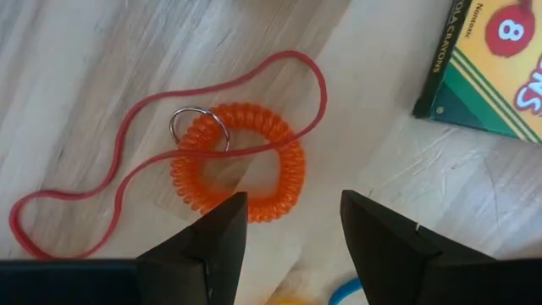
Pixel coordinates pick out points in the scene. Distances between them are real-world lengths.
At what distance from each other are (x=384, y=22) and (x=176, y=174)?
10.1 centimetres

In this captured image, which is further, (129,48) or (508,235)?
(508,235)

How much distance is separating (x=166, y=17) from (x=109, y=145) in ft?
0.18

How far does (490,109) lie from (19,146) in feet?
0.60

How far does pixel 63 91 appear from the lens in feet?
0.34

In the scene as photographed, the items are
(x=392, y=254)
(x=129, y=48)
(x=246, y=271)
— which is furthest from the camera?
(x=246, y=271)

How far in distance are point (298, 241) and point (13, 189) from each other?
12.2cm

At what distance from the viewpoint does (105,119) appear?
0.349 feet

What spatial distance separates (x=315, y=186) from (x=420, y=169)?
1.85 inches

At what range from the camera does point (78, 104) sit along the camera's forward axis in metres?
0.10

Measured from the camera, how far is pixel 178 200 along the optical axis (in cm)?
11.7

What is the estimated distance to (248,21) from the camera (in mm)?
100

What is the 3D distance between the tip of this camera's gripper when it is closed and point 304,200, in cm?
1.2

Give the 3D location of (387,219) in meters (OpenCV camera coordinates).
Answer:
(0.033, 0.019, 0.079)

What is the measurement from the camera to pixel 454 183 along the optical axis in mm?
123

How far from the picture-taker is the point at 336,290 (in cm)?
13.5

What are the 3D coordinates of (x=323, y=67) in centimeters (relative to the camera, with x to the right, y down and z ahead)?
(2.0, -3.4, 10.6)

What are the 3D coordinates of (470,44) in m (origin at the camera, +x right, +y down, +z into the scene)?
(0.070, -0.039, 0.096)

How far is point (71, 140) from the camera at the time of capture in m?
0.11

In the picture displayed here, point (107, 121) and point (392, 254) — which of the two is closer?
point (392, 254)

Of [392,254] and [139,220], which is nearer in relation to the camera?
[392,254]

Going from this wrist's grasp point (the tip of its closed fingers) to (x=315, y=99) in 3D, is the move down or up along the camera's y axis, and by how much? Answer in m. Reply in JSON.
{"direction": "up", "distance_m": 0.041}

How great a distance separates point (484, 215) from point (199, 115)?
13.8 centimetres

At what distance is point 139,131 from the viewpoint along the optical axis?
0.11 m

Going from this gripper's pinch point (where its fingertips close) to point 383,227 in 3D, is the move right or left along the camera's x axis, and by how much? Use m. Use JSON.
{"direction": "right", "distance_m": 0.020}

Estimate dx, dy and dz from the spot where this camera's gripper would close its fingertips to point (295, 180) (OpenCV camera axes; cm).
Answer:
(-0.1, -0.8, 0.5)

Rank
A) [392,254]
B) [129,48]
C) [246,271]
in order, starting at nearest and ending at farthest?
[392,254]
[129,48]
[246,271]
